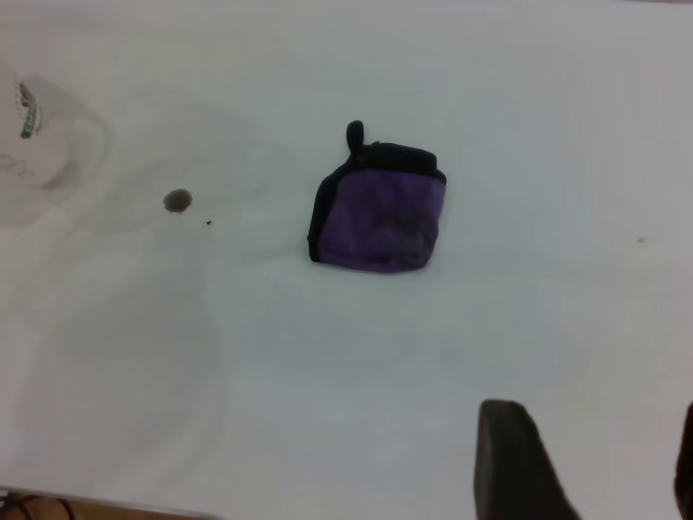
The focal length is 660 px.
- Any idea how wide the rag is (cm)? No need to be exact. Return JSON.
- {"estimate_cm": 11}
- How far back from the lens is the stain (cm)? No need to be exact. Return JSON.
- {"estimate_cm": 59}
